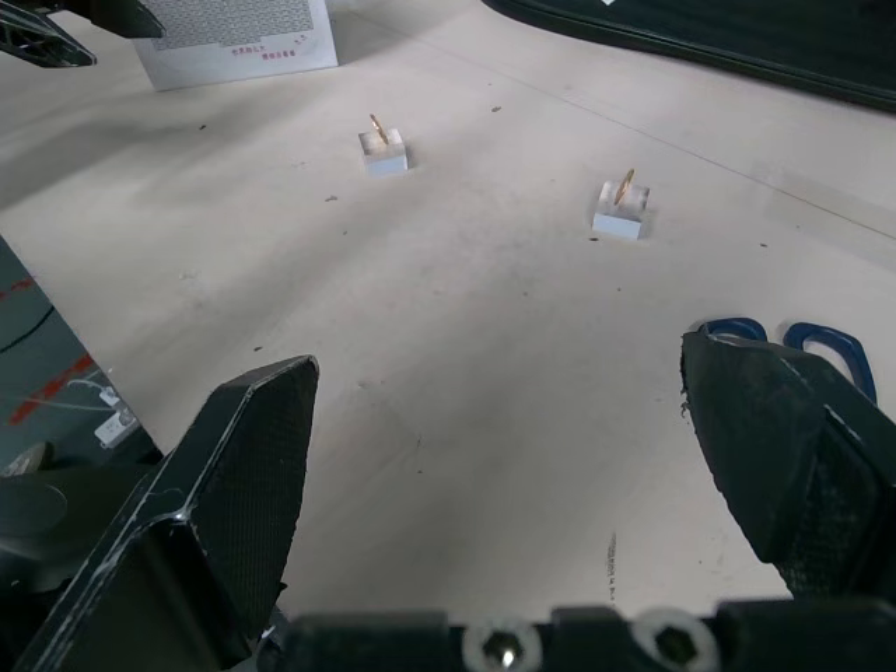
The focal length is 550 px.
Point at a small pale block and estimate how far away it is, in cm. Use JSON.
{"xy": [384, 160], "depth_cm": 38.3}
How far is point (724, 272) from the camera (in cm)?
32.5
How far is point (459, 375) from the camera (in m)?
0.284
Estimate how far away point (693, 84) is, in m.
0.450
